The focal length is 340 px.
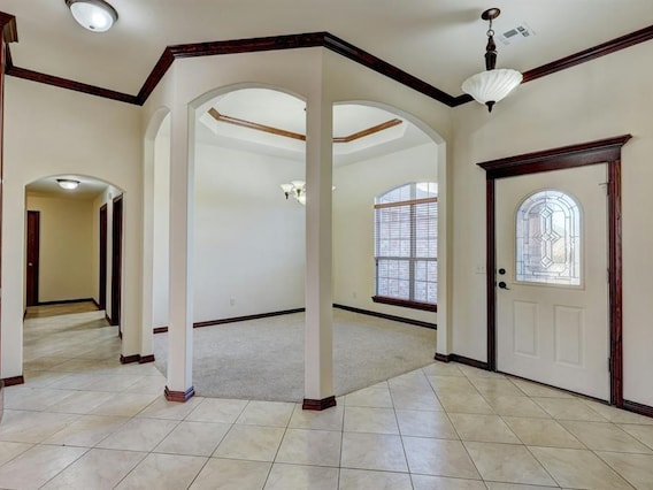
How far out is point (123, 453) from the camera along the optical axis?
83.5 inches

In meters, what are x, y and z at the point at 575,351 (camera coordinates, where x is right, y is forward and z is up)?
(2.24, 3.18, -0.96)

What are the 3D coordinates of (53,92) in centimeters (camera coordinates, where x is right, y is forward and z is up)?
(-280, 336, 156)

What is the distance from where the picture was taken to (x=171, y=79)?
302 centimetres

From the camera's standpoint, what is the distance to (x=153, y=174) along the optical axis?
388 cm

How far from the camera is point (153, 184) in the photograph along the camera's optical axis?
389 cm

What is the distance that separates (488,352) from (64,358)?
15.9ft

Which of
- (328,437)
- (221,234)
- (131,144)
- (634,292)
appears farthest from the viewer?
(221,234)

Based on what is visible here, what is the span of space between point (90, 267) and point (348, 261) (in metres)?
6.48

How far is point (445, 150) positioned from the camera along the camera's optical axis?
4.02 meters

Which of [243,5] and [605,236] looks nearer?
[243,5]

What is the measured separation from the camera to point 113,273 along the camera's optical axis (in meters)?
5.48

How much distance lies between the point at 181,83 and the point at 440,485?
3.52 m

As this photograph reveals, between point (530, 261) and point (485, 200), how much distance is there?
0.77m

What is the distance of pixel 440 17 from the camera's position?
2.60 m

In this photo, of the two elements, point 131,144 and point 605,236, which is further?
point 131,144

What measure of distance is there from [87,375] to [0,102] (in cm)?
259

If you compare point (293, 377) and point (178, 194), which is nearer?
point (178, 194)

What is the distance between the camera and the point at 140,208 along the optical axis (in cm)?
380

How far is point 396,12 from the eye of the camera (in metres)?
2.51

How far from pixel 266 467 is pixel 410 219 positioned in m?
4.79

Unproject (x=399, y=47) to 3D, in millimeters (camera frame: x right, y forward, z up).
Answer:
(622, 2964, 1699)

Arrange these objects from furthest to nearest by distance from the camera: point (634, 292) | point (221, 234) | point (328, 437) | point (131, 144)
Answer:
point (221, 234), point (131, 144), point (634, 292), point (328, 437)
